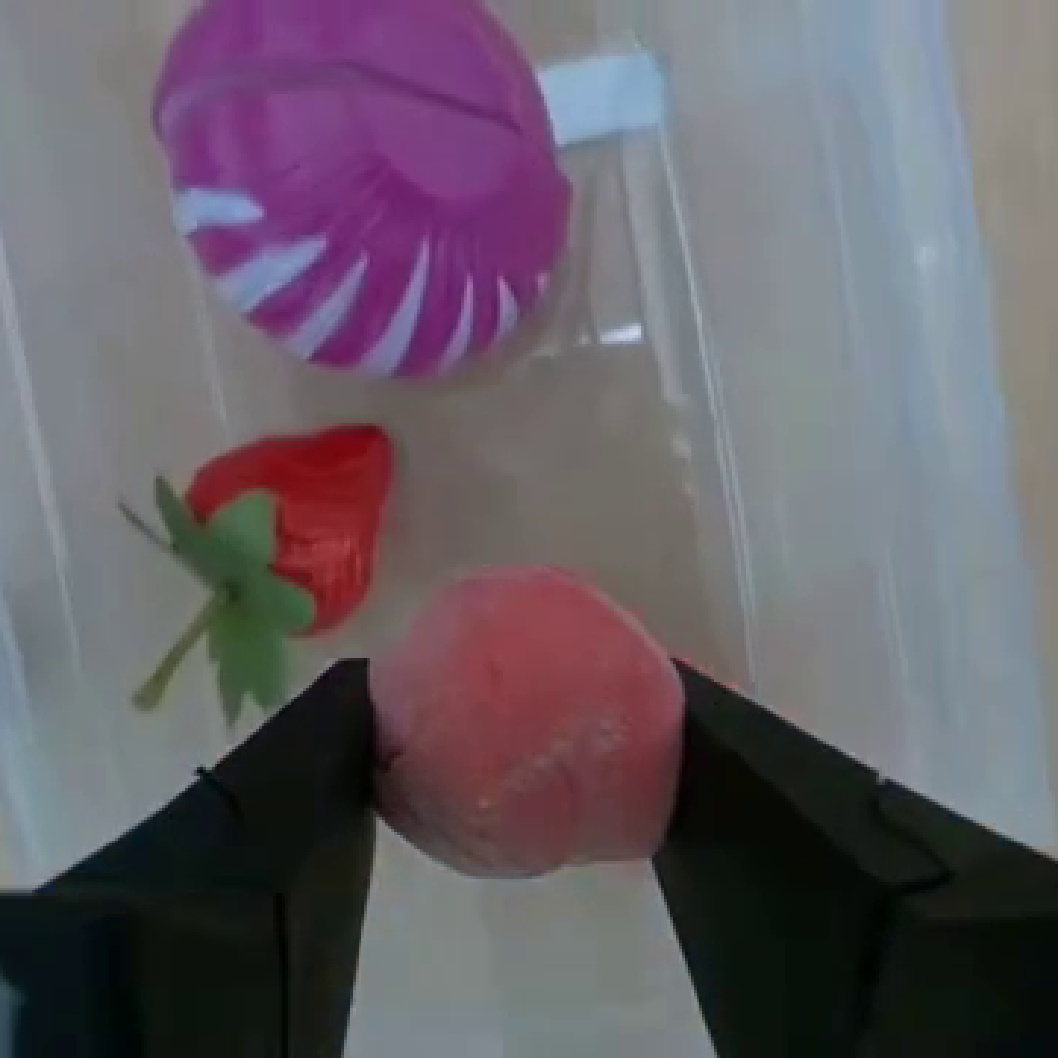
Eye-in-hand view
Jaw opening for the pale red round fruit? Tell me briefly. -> I'd estimate 2.9 cm.
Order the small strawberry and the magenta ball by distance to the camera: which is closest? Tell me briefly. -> I'd say the magenta ball.
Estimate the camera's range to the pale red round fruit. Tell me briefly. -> It's 8.6 cm away.
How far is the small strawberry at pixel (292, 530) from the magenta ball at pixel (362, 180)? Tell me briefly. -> Best guess: 4.7 cm.
